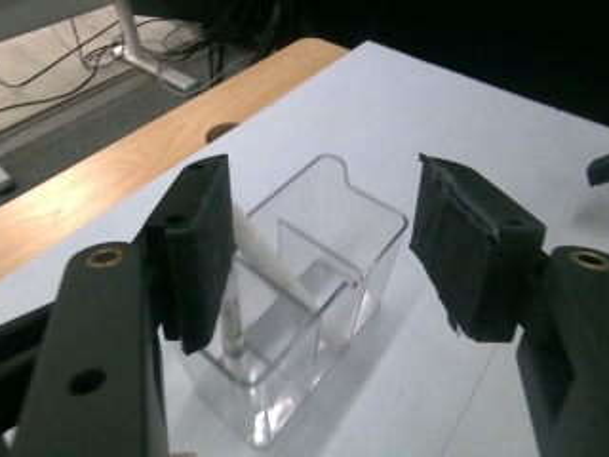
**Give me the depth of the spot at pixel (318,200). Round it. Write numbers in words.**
Twenty-five centimetres.

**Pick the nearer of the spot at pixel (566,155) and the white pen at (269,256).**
The white pen at (269,256).

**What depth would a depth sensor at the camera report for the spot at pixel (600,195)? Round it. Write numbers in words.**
Thirty-seven centimetres.

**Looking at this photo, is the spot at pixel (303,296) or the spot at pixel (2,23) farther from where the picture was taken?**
The spot at pixel (2,23).

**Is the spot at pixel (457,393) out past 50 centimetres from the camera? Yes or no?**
No.

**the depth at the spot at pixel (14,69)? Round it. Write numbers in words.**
One hundred seventy centimetres.

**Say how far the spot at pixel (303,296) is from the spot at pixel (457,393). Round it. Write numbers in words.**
Fourteen centimetres.

